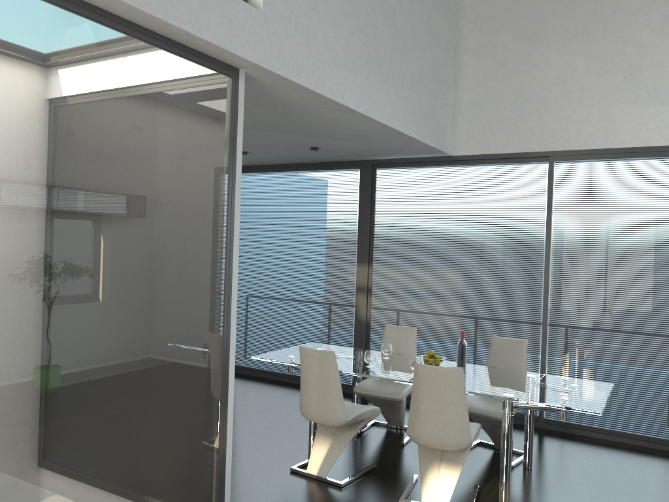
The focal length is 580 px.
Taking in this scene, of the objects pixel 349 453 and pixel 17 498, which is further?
pixel 349 453

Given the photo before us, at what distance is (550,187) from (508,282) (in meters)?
1.01

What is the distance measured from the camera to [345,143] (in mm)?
5630

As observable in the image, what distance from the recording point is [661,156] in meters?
5.17

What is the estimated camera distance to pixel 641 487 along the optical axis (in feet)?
14.1

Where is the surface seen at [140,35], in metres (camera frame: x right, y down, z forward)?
(-0.91, -1.01, 2.71)

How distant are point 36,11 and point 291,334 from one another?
531cm

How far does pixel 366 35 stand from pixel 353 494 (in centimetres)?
331

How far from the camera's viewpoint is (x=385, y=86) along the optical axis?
4669 mm

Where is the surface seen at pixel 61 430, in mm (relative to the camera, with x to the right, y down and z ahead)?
(-1147, 752, 2431)

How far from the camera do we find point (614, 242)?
17.5ft

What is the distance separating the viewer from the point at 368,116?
14.5 feet

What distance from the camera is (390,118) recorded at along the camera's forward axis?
188 inches

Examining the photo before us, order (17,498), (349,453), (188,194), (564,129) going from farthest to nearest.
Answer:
(564,129), (349,453), (188,194), (17,498)

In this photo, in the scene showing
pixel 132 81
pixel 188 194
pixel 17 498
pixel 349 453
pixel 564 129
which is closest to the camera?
pixel 17 498

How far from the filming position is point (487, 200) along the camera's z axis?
5944 mm

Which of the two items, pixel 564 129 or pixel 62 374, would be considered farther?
pixel 564 129

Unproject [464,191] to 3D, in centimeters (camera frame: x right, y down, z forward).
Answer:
(137, -62, 609)

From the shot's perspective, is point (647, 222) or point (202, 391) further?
point (647, 222)

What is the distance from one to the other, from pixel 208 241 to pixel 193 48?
1.01 meters

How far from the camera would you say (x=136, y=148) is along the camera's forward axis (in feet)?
8.92

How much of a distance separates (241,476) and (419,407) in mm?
1442

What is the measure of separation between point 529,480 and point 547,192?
2.70 meters
